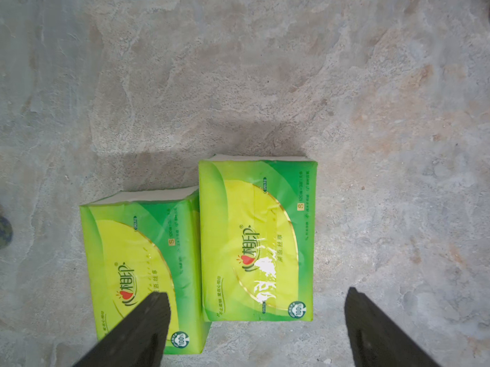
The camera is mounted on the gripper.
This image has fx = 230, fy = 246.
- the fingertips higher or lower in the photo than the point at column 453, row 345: higher
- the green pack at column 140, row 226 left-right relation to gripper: left
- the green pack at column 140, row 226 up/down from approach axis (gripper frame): 38 mm down
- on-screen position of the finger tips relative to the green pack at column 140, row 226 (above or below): below
